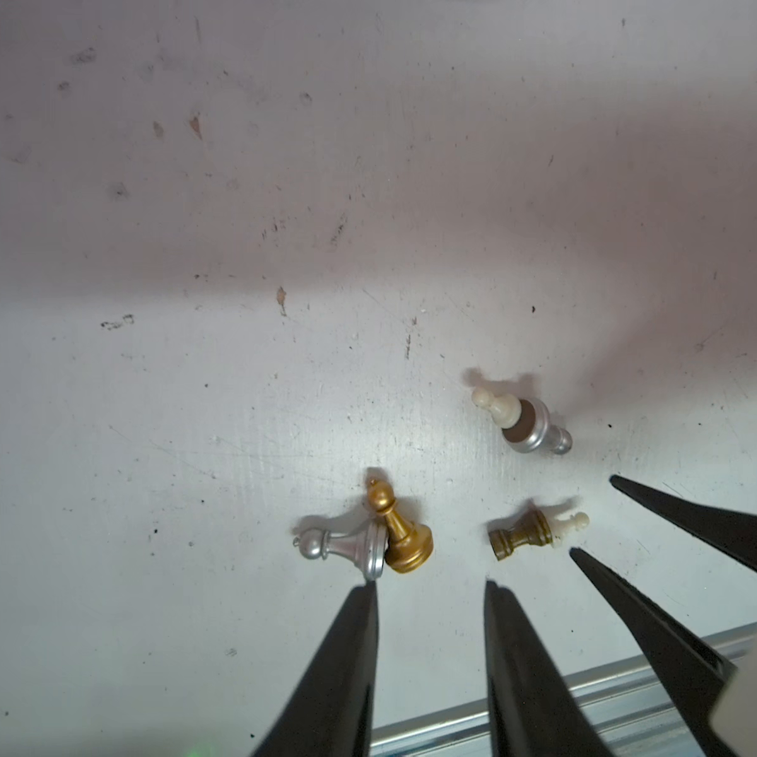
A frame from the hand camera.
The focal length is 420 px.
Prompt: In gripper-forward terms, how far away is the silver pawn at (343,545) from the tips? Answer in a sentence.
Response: Only counting the approach direction, the silver pawn at (343,545) is forward of the fingertip plane by 0.079 m.

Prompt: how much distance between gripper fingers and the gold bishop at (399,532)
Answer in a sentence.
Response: The distance from the fingertips to the gold bishop at (399,532) is 0.104 m.

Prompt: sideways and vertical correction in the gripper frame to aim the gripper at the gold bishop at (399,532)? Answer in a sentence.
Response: The sideways and vertical offset from the gripper's axis to the gold bishop at (399,532) is 0.013 m left and 0.063 m down.

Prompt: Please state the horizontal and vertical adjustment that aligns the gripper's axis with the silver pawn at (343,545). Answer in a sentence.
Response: To line the gripper up with the silver pawn at (343,545) in its own frame, it should move 0.039 m left and 0.068 m down.

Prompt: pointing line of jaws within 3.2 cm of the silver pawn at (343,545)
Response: No

